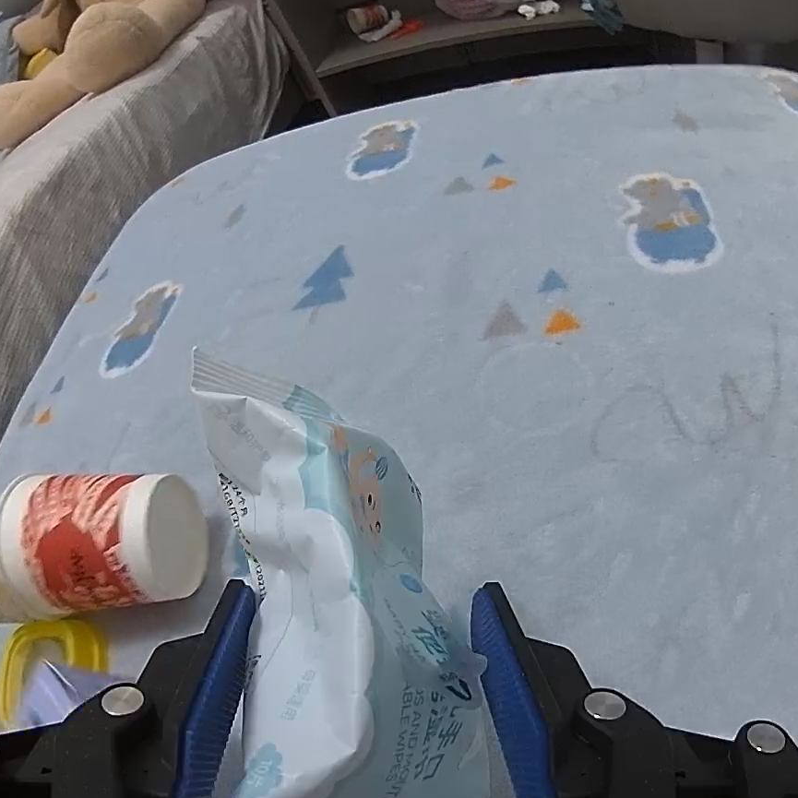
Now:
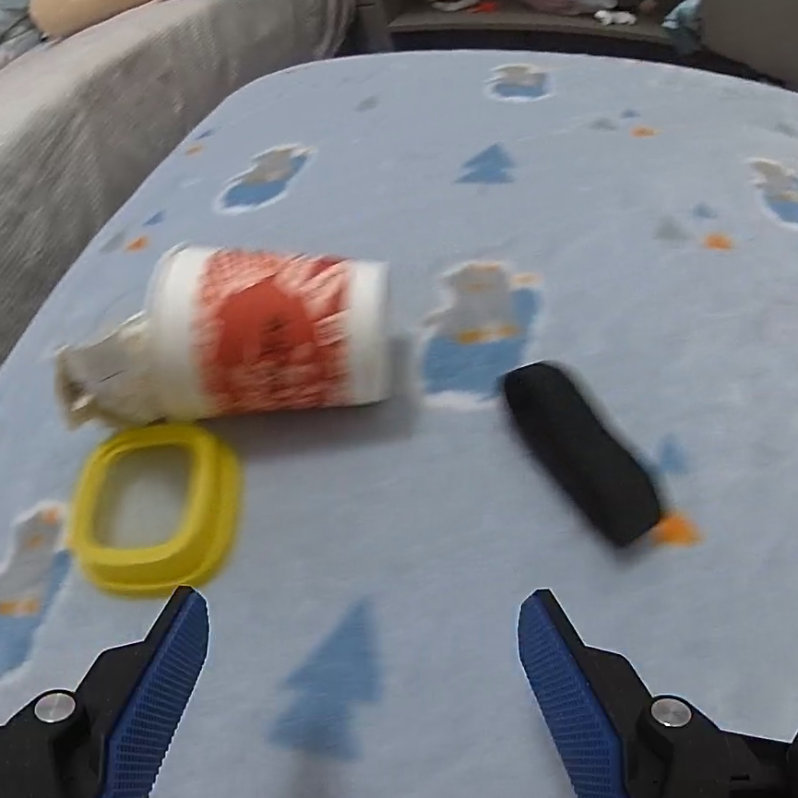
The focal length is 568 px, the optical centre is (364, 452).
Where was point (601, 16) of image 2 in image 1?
[524, 10]
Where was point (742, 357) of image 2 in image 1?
[561, 487]
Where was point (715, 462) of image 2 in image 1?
hidden
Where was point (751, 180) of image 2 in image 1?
[624, 213]
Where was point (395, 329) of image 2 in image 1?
[216, 508]
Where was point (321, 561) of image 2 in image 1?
hidden
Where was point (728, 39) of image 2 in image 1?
[641, 11]
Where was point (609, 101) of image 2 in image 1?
[472, 148]
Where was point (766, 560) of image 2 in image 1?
hidden
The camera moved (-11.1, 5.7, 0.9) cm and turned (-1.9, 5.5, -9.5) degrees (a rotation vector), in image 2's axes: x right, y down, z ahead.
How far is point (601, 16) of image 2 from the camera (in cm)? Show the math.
Same point in image 1: (524, 10)
Lens distortion: too large to triangulate
Estimated depth ~ 82.8 cm
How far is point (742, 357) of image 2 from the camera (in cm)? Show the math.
Same point in image 1: (561, 487)
Lens distortion: too large to triangulate
Estimated depth ~ 20.2 cm
